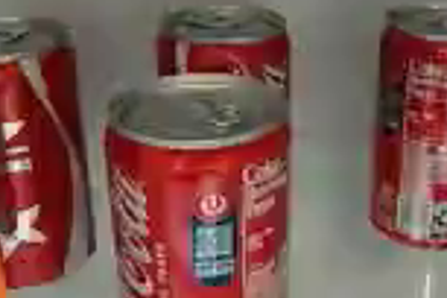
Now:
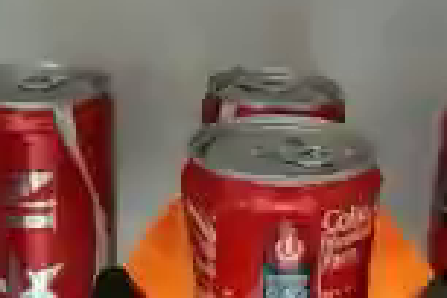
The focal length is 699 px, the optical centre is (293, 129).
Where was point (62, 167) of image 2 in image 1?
[34, 116]
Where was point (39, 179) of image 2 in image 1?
[11, 128]
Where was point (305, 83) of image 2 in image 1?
[253, 16]
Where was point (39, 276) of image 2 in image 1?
[23, 216]
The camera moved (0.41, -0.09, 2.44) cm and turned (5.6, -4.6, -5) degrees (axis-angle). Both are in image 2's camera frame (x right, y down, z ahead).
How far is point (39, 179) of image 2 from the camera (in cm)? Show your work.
Same point in image 1: (11, 128)
Lens distortion: small
Corrected for the turn = (11, 128) rotated by (-5.6, 4.6, 5) degrees = (72, 174)
Shift in x = 72 − 39 = 33 px
Pixels from centre = 72 − 293 = -221 px
Depth = (focal length × move right − pixels from centre × move ahead) / shift = (699 × 0.41 − (-221) × 2.44) / 33 = (286.59 − (-539.24)) / 33 = 825.83 / 33 = 25.0 cm
